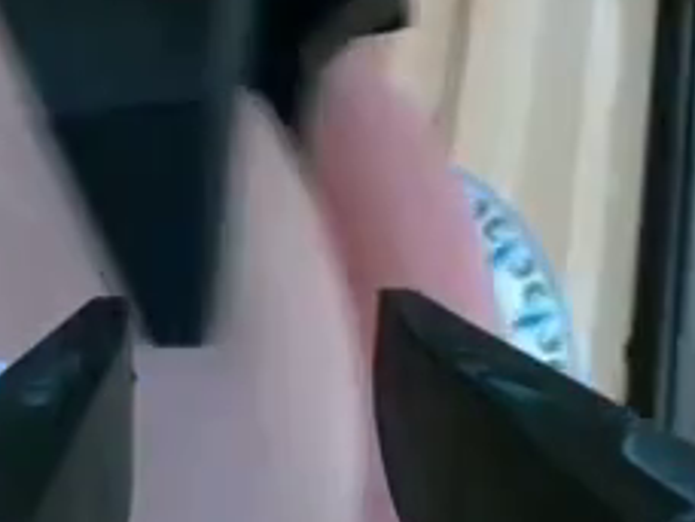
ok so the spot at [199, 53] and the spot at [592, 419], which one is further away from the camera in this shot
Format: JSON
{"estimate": "spot at [199, 53]"}

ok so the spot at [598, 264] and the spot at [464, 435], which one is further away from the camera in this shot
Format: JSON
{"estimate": "spot at [598, 264]"}

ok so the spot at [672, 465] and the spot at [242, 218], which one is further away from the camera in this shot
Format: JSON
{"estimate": "spot at [242, 218]"}

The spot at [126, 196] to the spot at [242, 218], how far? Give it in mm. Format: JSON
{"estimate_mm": 16}

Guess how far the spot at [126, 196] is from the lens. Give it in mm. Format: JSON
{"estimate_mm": 127}

